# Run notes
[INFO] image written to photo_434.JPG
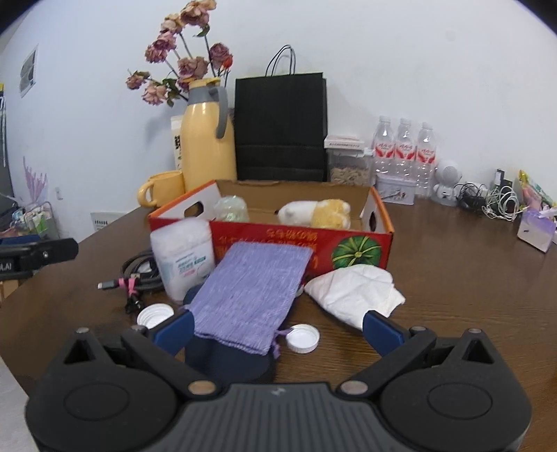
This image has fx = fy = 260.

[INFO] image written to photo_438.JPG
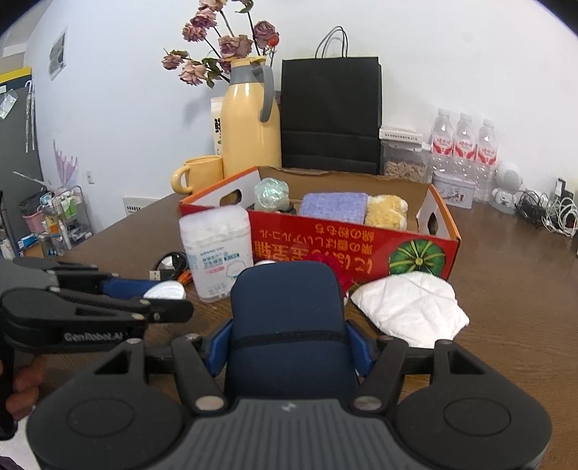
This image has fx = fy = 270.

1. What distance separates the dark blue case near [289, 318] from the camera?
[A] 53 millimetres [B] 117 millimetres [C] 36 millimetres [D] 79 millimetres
[B]
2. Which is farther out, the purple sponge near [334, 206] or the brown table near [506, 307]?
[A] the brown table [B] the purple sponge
[B]
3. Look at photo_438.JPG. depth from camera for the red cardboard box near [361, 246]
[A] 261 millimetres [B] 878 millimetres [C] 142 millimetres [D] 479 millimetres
[A]
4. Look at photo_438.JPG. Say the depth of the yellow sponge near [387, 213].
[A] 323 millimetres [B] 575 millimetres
[A]
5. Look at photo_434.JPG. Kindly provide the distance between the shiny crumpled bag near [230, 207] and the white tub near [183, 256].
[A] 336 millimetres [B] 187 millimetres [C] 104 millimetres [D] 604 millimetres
[B]
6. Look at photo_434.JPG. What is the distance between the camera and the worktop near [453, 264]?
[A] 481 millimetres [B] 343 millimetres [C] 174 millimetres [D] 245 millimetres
[B]
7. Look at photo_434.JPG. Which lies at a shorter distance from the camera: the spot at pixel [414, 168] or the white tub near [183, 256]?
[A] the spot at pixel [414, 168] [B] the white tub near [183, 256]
[B]
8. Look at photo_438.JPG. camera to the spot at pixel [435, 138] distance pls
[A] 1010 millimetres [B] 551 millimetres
[B]
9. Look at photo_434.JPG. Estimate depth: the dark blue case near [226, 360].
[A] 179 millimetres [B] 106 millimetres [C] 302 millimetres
[A]
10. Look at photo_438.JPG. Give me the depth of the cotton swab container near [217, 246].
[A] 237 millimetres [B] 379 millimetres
[A]
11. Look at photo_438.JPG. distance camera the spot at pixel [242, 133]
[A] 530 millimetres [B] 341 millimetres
[A]
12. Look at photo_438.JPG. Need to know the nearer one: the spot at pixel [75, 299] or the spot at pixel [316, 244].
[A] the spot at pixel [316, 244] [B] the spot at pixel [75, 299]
[B]
